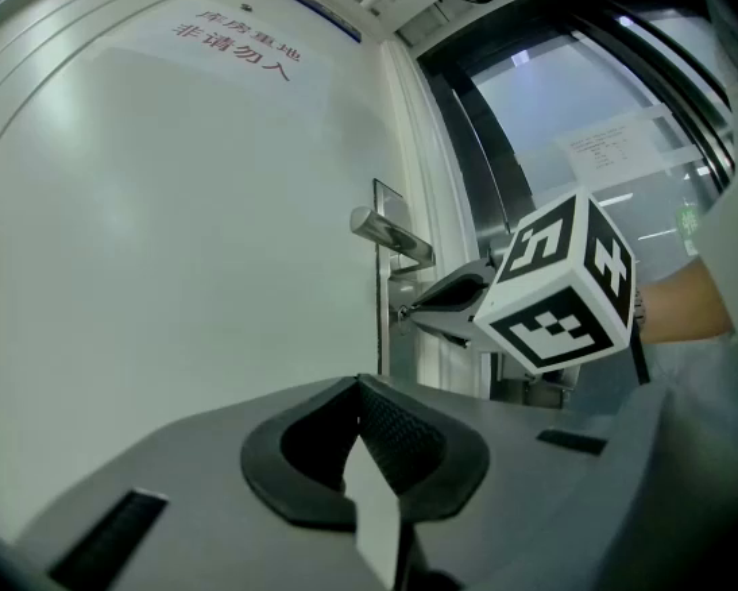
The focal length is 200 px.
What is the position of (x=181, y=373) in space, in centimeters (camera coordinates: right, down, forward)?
(-12.5, 5.6, 10.3)

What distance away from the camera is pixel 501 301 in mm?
101

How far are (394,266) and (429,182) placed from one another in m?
0.201

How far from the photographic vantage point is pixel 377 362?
0.232 meters

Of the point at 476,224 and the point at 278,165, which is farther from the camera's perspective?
the point at 476,224

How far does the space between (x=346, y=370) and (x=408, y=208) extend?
0.868 ft

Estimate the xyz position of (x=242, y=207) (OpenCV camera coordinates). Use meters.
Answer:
(-0.106, -0.074, 0.143)

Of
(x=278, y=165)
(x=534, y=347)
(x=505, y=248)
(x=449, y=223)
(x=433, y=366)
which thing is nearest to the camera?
(x=534, y=347)

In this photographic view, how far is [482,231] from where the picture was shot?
53.0 cm

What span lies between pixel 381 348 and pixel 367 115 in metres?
0.390

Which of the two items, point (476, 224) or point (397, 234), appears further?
point (476, 224)

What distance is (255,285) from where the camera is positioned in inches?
5.84

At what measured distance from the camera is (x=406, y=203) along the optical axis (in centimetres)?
31.8

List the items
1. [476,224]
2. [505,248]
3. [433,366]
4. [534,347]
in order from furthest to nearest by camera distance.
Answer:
[476,224]
[433,366]
[505,248]
[534,347]

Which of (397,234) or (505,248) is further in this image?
(397,234)

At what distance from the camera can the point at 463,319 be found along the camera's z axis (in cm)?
16.7

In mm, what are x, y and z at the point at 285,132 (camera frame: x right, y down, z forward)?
(-91, -180, 174)

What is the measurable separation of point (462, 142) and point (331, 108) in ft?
1.951

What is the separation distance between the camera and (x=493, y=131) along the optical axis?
22.96 inches

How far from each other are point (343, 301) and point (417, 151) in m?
0.334

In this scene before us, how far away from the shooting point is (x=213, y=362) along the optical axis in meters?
0.120

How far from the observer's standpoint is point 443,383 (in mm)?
280

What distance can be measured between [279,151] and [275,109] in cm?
6.6
